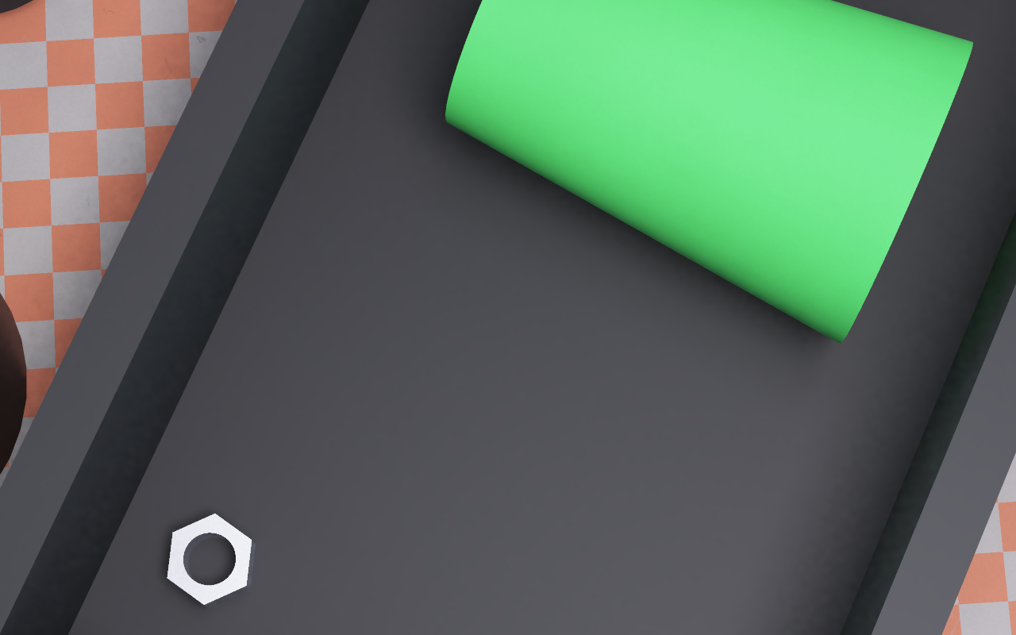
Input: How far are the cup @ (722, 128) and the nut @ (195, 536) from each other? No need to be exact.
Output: 16 cm
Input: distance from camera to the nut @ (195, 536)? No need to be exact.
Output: 62 cm
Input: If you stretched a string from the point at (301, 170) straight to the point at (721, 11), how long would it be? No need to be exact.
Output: 12 cm
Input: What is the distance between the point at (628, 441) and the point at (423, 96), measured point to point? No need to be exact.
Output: 10 cm
